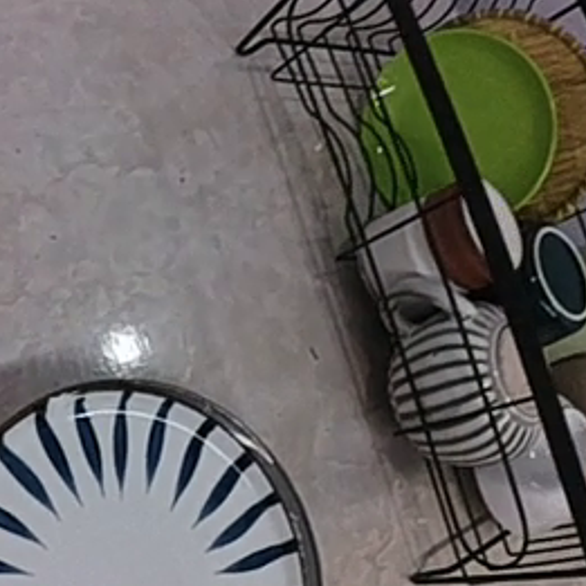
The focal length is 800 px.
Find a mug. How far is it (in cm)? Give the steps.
Location: (456, 371)
Edge pixels: (425, 278), (480, 463)
Apparent span = √((480 - 425)² + (463 - 278)²) = 193 px
Actual span ≈ 11.6 cm
Distance from the camera = focal length × actual span / apparent span = 800 × 11.6 / 193 = 48.1 cm
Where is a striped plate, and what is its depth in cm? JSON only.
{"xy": [126, 566], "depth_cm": 36.3}
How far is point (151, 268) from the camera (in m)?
0.45
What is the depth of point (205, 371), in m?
0.45
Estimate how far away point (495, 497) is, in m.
0.52
